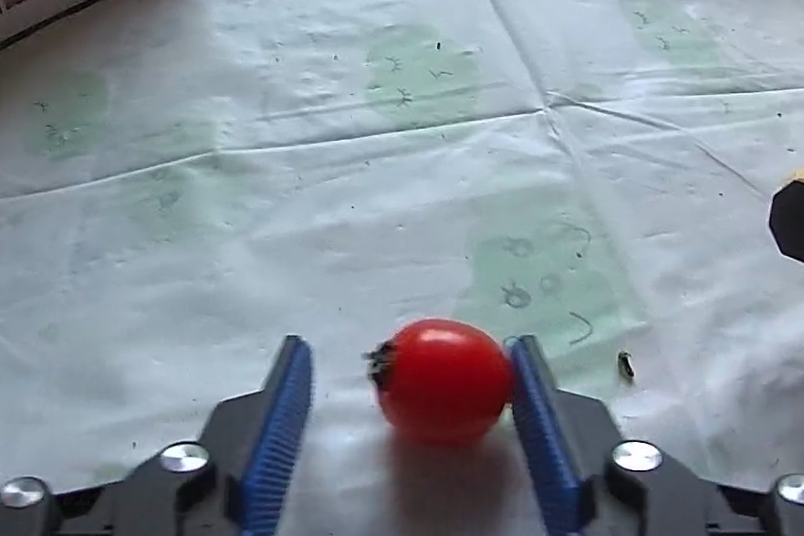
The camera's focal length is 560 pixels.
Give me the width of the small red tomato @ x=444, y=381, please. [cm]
I'd estimate 2.8 centimetres.
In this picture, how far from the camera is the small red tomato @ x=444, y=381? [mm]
About 110 millimetres.
